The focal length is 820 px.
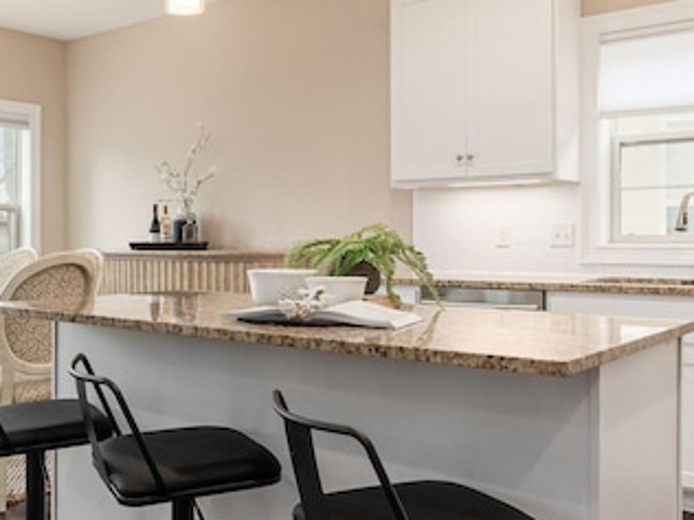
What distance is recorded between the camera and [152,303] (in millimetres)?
2461

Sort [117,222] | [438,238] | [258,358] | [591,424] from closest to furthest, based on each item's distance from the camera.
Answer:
[591,424]
[258,358]
[438,238]
[117,222]

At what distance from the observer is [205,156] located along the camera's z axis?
5599 mm

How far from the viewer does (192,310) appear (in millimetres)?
2245

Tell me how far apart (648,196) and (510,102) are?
0.81 metres

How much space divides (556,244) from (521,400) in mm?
2620

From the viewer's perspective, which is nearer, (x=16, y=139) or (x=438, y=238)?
(x=438, y=238)

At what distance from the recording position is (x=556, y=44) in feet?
12.7

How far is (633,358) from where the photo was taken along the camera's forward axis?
176 cm

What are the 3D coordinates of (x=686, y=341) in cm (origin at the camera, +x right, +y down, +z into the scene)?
(131, 32, 331)

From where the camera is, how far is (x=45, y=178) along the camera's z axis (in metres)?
6.40

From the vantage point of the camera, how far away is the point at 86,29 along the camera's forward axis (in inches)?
242

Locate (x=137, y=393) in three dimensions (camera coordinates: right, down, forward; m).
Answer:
(-0.63, 0.40, 2.41)

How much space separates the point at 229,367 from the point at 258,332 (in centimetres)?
46

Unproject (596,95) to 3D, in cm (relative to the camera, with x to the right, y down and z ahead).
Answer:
(118, -79, 404)

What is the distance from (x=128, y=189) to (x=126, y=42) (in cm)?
112

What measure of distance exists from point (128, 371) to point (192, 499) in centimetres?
71

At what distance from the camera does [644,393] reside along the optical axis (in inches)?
71.7

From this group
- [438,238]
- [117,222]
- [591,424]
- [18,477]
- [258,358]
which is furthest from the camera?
[117,222]

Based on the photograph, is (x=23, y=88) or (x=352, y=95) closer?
(x=352, y=95)

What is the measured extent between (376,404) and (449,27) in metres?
2.73

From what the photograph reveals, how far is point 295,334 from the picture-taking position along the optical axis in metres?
1.70

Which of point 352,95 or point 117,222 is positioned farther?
point 117,222
